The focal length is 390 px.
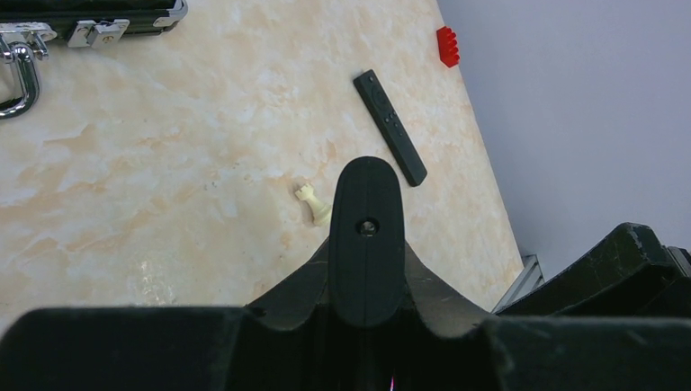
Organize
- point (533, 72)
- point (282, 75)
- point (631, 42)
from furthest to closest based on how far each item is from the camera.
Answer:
point (533, 72) > point (631, 42) > point (282, 75)

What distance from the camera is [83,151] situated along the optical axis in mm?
232

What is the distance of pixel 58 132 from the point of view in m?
0.23

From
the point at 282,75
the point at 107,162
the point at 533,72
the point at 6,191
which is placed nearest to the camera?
the point at 6,191

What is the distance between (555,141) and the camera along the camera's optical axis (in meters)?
0.70

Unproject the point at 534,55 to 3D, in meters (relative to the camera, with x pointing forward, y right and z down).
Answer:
(0.687, 0.347, -0.257)

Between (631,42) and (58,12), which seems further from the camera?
(631,42)

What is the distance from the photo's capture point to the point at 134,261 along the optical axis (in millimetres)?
238

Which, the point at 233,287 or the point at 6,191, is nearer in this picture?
the point at 6,191

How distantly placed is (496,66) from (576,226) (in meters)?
0.34

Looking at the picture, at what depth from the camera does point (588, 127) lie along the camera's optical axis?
657 mm

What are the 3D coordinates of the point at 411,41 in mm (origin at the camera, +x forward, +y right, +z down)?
(595, 103, -239)

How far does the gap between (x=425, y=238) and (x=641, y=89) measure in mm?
460

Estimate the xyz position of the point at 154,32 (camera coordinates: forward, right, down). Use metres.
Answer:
(0.267, -0.129, -0.110)

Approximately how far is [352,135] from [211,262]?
212 millimetres

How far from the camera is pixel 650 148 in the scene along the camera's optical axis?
0.61 meters

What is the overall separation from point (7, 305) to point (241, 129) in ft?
0.59

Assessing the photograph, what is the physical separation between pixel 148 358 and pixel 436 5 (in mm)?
799

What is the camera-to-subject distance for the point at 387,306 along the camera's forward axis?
0.235ft

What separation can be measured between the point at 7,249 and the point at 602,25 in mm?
789

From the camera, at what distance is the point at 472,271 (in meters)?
0.56

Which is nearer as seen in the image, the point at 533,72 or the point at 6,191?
the point at 6,191

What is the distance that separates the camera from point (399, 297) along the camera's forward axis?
0.07 meters
